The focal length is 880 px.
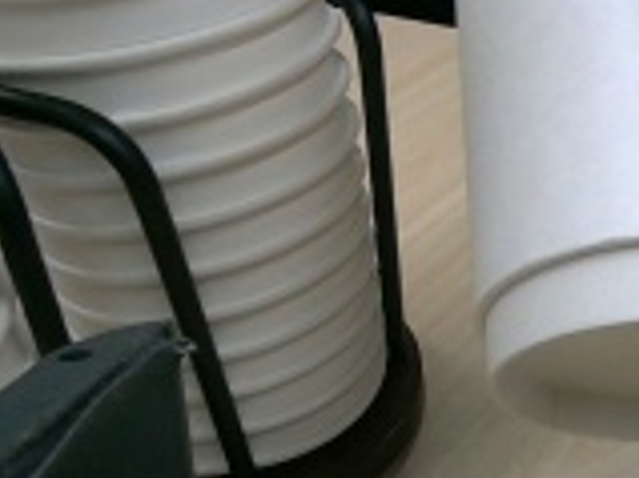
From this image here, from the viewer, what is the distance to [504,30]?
13.1cm

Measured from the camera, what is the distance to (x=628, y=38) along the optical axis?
11.5 cm

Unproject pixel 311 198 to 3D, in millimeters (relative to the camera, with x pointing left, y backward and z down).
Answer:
(1, -216, -10)

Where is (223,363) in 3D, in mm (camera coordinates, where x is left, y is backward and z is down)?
(22, -224, 31)

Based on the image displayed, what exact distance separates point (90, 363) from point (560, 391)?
7.4 centimetres

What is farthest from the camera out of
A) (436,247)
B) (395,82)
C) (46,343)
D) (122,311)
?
(395,82)

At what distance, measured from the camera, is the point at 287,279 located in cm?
21.9

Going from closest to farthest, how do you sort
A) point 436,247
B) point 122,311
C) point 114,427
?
point 114,427
point 122,311
point 436,247

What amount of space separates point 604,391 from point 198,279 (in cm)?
10.7

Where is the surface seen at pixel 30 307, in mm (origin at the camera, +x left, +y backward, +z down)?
(54, -184, 13)

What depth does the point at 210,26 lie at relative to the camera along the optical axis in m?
0.19

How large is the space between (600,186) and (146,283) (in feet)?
0.41

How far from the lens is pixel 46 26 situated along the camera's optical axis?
0.610 ft

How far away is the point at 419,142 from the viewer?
1.399 ft

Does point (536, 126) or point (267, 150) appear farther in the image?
point (267, 150)

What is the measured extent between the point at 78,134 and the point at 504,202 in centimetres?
9.5

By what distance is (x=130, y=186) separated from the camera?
7.45 inches

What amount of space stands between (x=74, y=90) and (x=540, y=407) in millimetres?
114

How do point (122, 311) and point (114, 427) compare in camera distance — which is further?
point (122, 311)

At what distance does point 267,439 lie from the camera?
0.24 m

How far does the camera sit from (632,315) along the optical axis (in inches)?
4.16

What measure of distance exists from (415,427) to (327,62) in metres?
0.12

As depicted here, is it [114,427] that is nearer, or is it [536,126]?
[114,427]
